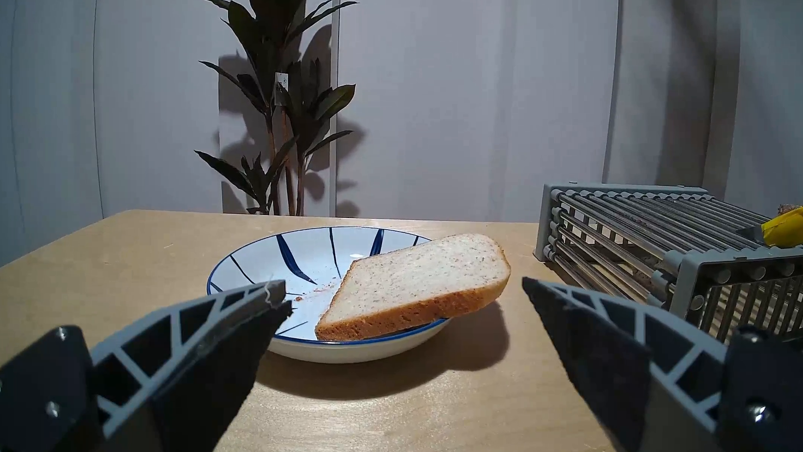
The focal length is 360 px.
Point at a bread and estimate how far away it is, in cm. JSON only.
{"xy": [446, 277], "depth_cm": 25.2}
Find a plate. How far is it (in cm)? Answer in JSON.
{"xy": [313, 259], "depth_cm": 35.4}
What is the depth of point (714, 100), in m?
1.82
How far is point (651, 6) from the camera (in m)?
1.75
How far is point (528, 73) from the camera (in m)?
1.59
